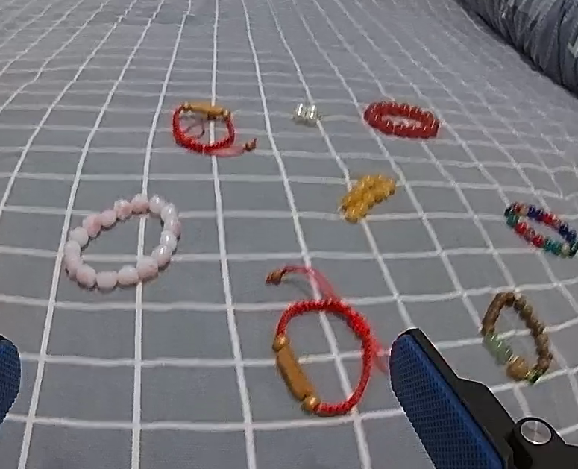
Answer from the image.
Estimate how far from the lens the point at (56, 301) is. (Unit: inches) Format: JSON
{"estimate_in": 9.0}
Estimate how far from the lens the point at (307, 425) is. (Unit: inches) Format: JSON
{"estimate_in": 7.8}
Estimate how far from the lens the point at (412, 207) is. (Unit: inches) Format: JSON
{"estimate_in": 13.4}
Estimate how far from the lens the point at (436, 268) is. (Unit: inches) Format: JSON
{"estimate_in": 11.7}
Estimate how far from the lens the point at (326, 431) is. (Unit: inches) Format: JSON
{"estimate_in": 7.8}
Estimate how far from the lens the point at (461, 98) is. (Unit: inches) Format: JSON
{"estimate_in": 21.6}
